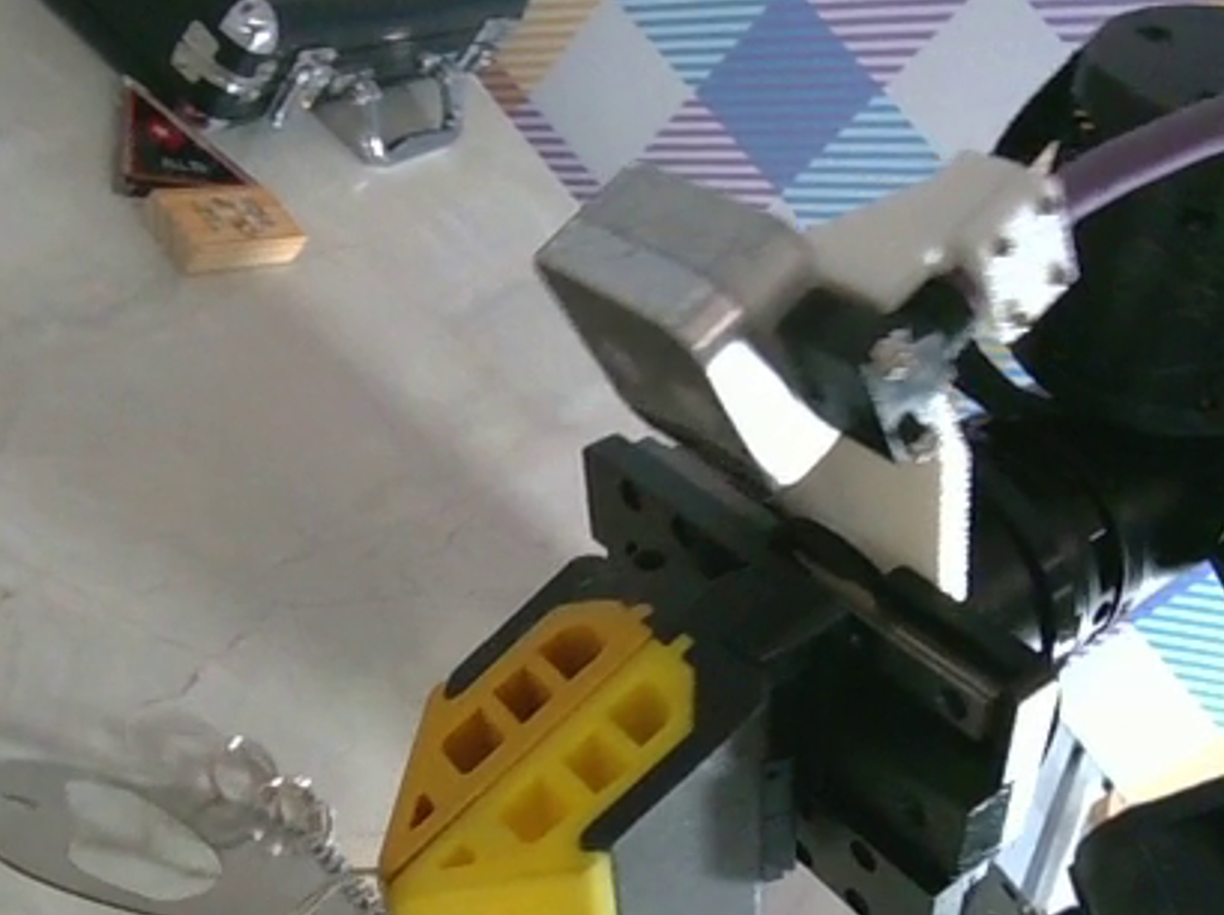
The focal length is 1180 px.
Figure out the length of the small wooden block at [216, 228]. In mm, please. A rough figure will do.

60 mm

The black case at [249, 10] to the small wooden block at [216, 228], how far in mm? A rough figure will do.

89 mm

